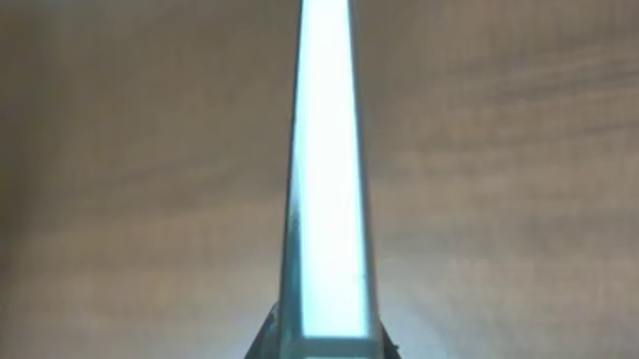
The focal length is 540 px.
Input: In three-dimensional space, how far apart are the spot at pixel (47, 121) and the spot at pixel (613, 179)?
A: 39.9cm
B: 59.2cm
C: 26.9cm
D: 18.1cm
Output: B: 59.2cm
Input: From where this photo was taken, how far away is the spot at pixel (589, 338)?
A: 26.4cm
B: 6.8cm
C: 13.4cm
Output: A: 26.4cm
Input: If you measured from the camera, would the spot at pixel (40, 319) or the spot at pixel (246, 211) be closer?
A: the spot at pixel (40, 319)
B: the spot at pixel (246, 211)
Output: B: the spot at pixel (246, 211)
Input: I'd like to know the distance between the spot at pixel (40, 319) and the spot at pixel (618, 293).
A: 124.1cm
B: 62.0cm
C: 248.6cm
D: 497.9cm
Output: B: 62.0cm
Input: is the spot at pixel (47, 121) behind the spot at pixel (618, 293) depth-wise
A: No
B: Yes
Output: B: Yes
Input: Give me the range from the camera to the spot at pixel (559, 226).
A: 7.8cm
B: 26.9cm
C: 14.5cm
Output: B: 26.9cm
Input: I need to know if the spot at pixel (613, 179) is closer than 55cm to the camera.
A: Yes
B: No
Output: A: Yes
